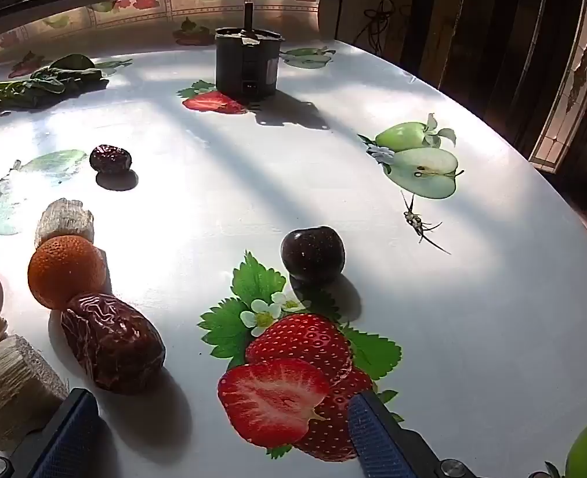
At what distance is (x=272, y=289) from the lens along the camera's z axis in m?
0.150

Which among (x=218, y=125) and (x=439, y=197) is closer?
(x=439, y=197)

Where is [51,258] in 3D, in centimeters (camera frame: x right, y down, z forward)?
(-8.9, 0.5, 11.0)

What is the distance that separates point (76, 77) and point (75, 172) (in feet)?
0.611

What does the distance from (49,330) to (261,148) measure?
6.86 inches

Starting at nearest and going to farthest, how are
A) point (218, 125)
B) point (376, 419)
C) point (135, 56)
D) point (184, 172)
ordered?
point (376, 419), point (184, 172), point (218, 125), point (135, 56)

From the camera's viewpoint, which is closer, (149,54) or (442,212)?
(442,212)

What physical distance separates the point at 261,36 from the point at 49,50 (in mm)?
384

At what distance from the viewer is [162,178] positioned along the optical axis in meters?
0.198

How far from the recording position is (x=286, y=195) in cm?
20.1

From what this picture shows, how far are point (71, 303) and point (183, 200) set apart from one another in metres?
0.093

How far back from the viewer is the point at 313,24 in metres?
0.525

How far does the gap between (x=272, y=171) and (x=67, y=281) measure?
0.140 metres

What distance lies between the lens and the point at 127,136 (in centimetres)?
23.4

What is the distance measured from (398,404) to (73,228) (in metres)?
0.148

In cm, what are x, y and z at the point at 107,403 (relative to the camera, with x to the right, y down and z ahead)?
(-6.3, 5.6, 10.0)

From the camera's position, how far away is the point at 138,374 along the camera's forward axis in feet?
0.311

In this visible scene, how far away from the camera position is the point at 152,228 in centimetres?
16.6

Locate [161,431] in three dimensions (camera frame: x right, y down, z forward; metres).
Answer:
(-0.042, 0.063, 0.098)

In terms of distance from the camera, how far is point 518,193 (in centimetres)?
20.6

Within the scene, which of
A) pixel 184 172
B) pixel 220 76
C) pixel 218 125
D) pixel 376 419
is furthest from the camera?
pixel 220 76

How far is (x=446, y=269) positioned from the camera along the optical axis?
0.588ft

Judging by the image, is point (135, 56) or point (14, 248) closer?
point (14, 248)
